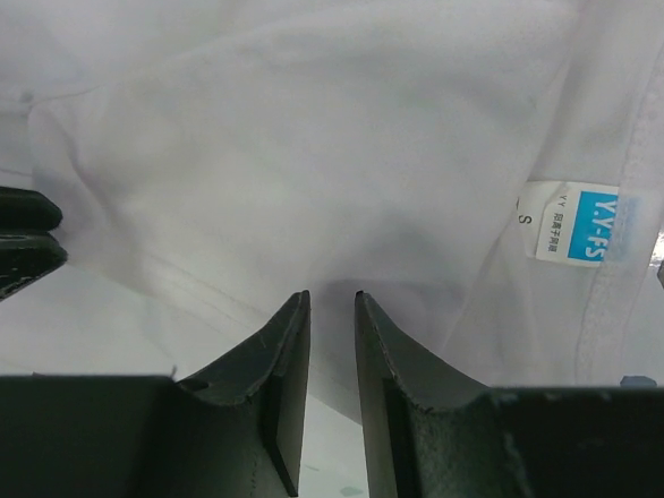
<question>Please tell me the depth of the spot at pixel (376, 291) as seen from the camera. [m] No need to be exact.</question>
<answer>0.16</answer>
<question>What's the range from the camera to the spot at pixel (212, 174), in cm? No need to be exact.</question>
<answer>17</answer>
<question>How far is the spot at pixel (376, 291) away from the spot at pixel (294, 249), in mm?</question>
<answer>34</answer>
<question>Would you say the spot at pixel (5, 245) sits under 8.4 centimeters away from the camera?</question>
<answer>no</answer>
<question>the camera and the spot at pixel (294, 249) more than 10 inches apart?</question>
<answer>no</answer>
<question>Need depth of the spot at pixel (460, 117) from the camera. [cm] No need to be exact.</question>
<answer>13</answer>
